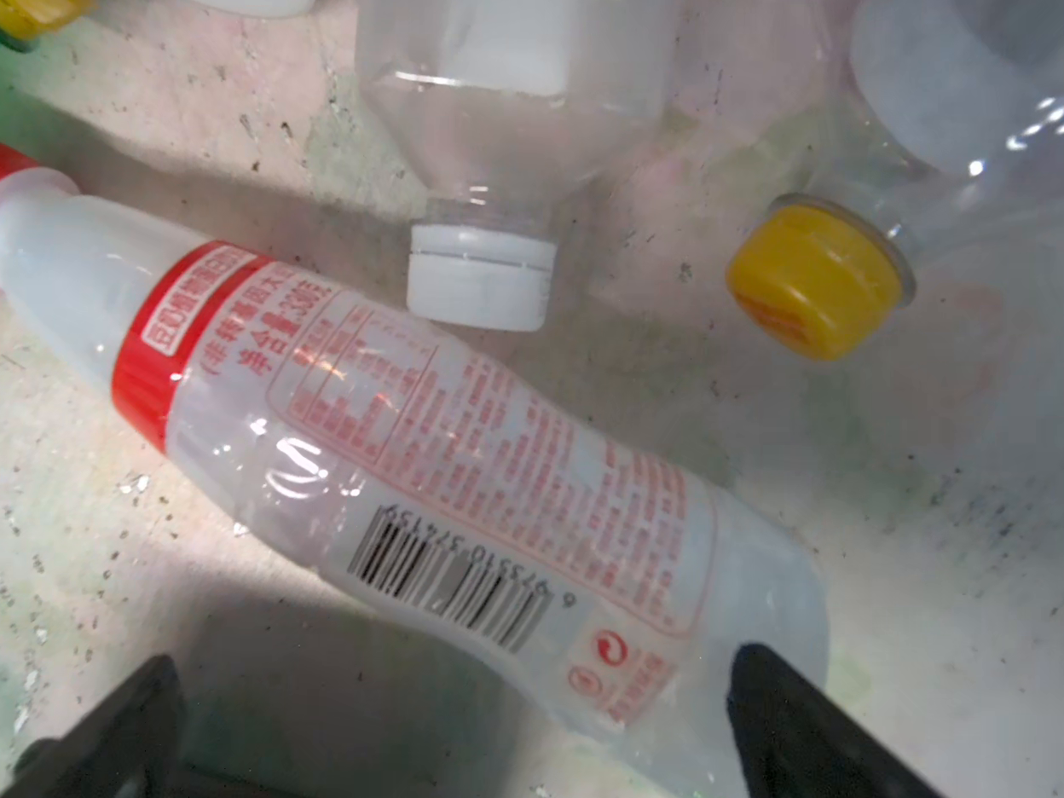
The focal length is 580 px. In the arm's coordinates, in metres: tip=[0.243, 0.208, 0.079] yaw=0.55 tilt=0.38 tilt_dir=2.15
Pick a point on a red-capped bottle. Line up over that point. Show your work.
Red-capped bottle: at (415, 453)
Going straight down, the gripper lands at: (444, 632)
Offset right in the picture: about -0.005 m
Offset up in the picture: about 0.032 m
Picture right, in the arm's axes = (cos(yaw), sin(yaw)) = (cos(0.55), sin(0.55)) = (0.853, 0.523)
Picture up, in the arm's axes = (-sin(yaw), cos(yaw)) = (-0.523, 0.853)
Move = offset right * picture right + offset up * picture up = -0.005 * (0.853, 0.523) + 0.032 * (-0.523, 0.853) = (-0.021, 0.025) m
New position = tip + move = (0.243, 0.208) + (-0.021, 0.025) = (0.222, 0.233) m
Length of the move = sqrt((-0.021)^2 + 0.025^2) = 0.033 m
Already lined up (within 0.02 m)? 0.033 >= 0.02, so no
